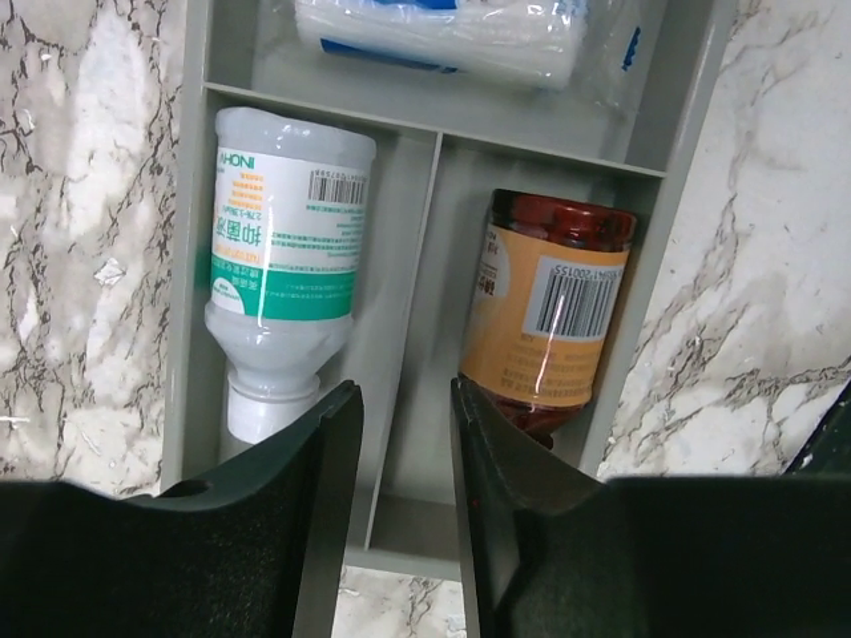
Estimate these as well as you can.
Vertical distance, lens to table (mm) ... 188
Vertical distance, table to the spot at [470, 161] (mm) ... 0
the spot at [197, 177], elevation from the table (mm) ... 34
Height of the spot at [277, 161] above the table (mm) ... 47
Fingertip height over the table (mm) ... 49
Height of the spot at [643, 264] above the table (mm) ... 35
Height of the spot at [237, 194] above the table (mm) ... 45
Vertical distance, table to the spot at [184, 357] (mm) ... 35
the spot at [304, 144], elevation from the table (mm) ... 45
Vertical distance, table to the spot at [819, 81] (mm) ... 0
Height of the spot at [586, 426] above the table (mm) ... 33
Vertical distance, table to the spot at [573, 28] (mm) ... 33
